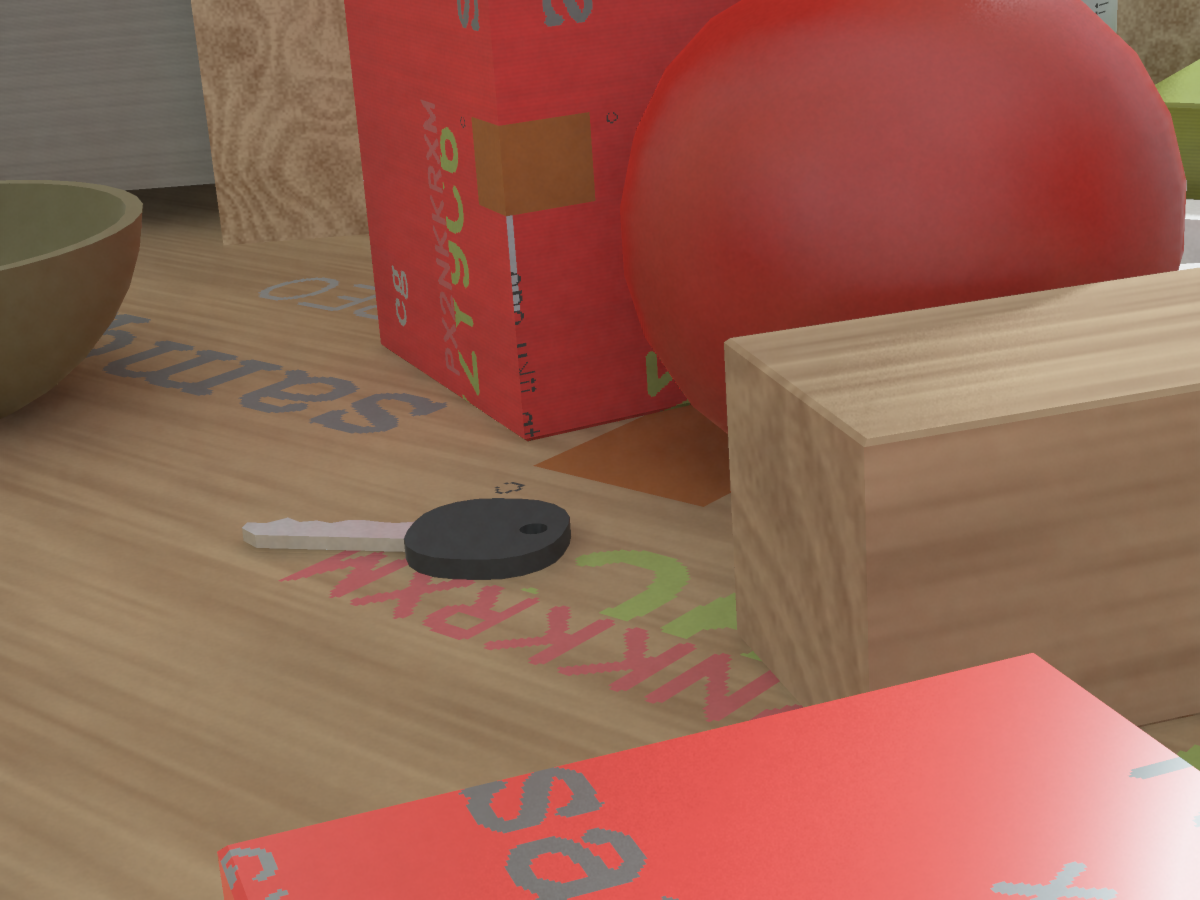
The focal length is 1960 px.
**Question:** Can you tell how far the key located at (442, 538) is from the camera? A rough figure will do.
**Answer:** Approx. 273 millimetres.

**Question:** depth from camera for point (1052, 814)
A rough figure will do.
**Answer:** Approx. 149 millimetres.

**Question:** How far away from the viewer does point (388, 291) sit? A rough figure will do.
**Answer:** Approx. 363 millimetres.

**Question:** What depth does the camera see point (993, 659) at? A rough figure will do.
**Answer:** Approx. 206 millimetres.

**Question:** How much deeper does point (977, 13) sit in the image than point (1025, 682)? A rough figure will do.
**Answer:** Approx. 86 millimetres.

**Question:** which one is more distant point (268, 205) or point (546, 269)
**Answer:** Point (268, 205).

